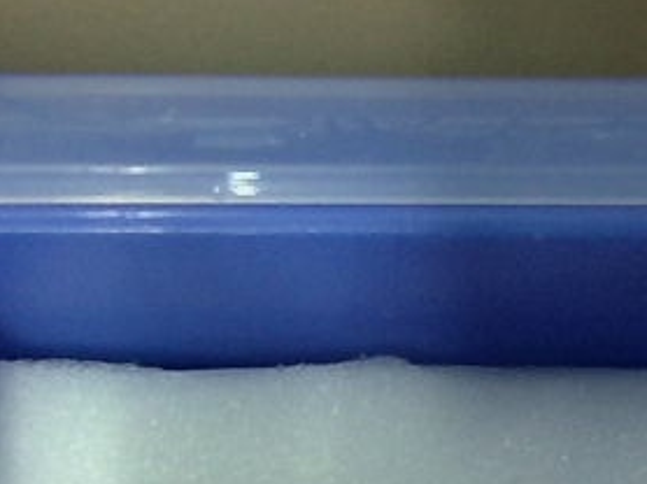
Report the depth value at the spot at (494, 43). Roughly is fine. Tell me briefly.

Around 25 centimeters.

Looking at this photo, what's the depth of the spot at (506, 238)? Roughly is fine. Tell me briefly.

17 centimeters, roughly.

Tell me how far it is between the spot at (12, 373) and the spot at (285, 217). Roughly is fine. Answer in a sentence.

The distance is about 7 centimeters.

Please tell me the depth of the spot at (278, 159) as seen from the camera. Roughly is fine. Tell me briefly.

Roughly 18 centimeters from the viewpoint.

